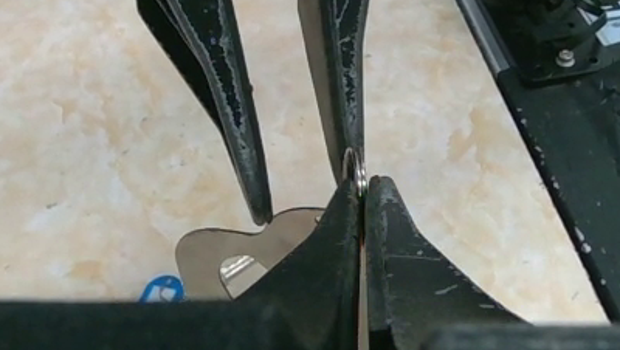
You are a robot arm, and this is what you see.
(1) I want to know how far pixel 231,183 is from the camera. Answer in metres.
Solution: 0.433 m
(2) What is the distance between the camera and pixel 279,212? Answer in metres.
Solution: 0.417 m
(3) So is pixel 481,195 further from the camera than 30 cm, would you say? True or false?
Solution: True
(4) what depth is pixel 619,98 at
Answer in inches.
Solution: 17.3 in
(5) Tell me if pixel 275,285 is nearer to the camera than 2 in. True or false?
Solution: False
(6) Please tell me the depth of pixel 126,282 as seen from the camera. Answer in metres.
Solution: 0.395 m
